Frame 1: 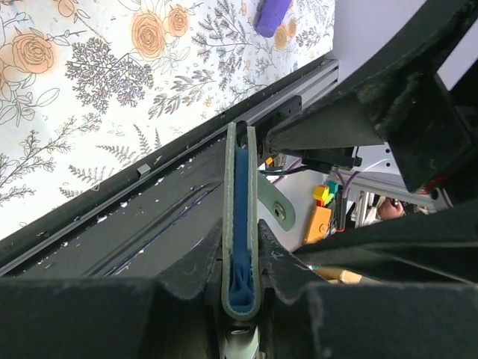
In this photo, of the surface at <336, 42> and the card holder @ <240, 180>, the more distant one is the surface at <336, 42>.
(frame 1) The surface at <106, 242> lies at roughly 12.5in from the camera.
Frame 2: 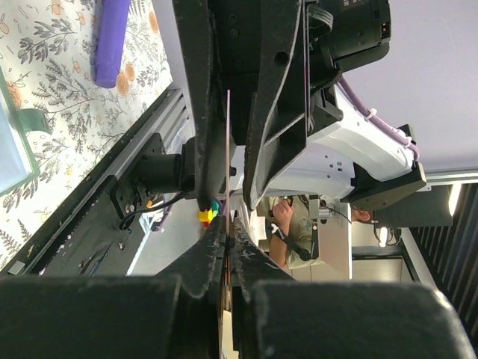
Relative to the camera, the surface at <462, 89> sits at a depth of 27.9in.
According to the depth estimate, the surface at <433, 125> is 29.8in from the camera.
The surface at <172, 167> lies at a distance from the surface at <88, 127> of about 5.3in.
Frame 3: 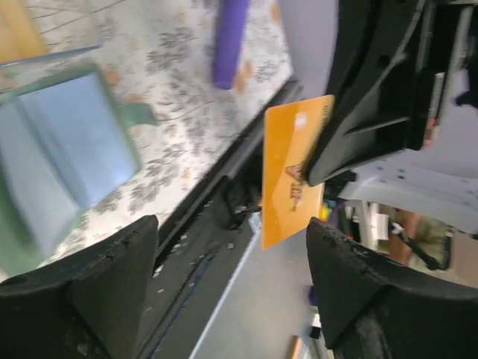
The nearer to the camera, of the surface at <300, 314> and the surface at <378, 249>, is the surface at <300, 314>.
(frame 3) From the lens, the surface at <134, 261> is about 4.6in away.
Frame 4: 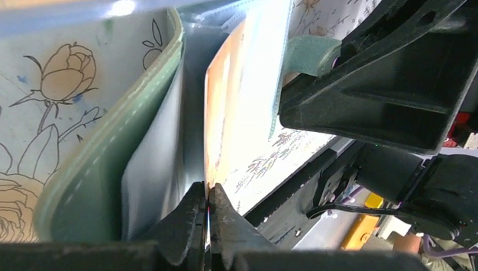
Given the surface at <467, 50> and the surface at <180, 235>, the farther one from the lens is the surface at <467, 50>.
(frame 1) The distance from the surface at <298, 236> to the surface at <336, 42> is 17.9in.
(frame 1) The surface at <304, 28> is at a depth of 21.9in.
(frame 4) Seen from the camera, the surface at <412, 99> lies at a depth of 6.7in.
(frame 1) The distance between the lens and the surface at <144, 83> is 12.2in.
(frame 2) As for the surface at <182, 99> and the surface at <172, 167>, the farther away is the surface at <182, 99>.
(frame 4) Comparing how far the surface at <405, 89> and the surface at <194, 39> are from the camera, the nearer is the surface at <194, 39>.
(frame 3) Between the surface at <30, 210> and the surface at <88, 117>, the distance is 3.6in.
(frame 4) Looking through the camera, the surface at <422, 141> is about 6.8in away.
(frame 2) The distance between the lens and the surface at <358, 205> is 19.9in.
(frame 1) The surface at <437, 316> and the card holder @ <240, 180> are 3.5in apart.
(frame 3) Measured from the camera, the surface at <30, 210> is 7.9in away.
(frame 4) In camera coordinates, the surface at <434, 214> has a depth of 13.7in.
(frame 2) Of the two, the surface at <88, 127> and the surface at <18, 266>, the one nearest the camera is the surface at <18, 266>.
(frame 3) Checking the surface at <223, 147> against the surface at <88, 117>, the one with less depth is the surface at <88, 117>.
